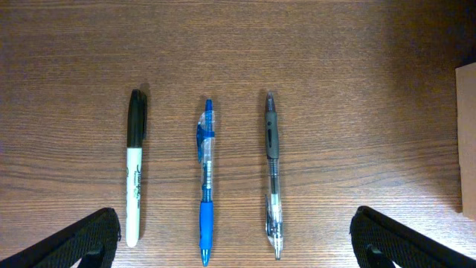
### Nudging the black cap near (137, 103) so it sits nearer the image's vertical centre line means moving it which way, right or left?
right

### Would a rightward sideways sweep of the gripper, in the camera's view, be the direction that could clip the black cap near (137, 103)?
no

